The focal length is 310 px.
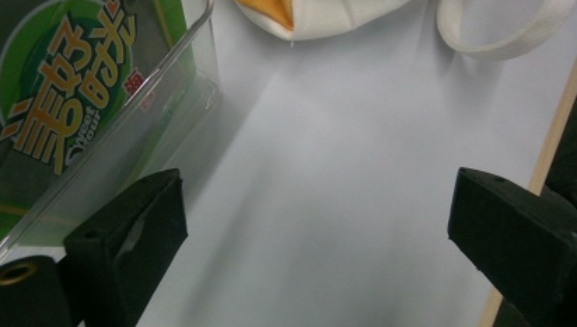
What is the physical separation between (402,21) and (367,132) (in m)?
0.09

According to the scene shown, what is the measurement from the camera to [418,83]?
0.678 feet

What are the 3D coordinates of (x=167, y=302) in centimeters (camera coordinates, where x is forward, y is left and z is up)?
(15.6, 6.3, -7.2)

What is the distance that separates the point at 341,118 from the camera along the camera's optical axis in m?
0.19

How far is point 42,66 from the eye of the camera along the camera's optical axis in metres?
0.08

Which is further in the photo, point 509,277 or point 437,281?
point 437,281

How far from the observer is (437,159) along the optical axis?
197mm

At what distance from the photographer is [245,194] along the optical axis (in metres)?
0.17

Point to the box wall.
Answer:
[171, 72]

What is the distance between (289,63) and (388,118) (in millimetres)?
74

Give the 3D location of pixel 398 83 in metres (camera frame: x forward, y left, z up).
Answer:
(0.205, -0.074, 0.054)

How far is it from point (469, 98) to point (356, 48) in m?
0.09

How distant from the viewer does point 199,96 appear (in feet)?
0.57

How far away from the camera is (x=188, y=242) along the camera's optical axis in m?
0.16

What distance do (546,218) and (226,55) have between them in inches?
7.00

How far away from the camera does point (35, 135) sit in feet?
0.29

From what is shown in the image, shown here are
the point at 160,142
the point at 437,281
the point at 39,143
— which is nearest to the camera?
the point at 39,143

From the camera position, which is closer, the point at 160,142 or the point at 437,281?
the point at 160,142
